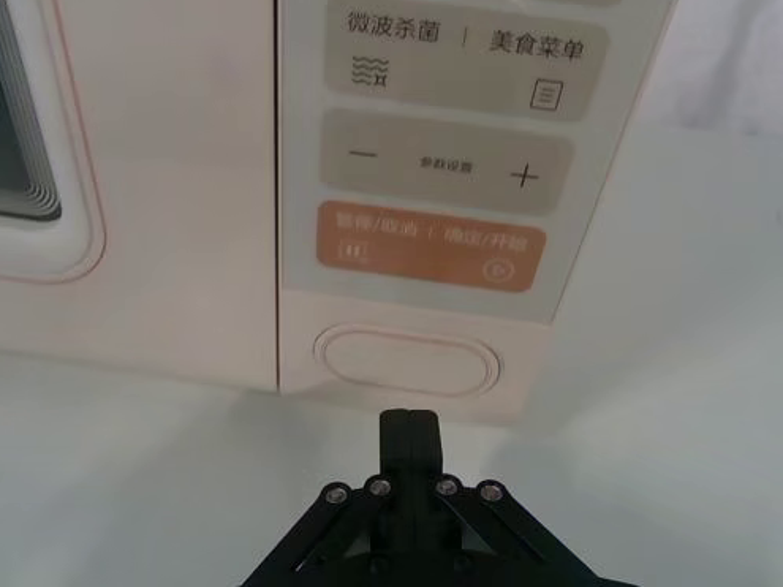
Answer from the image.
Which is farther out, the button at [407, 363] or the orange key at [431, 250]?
The button.

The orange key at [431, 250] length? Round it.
About 6 centimeters.

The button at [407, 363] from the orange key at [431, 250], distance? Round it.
About 5 centimeters.

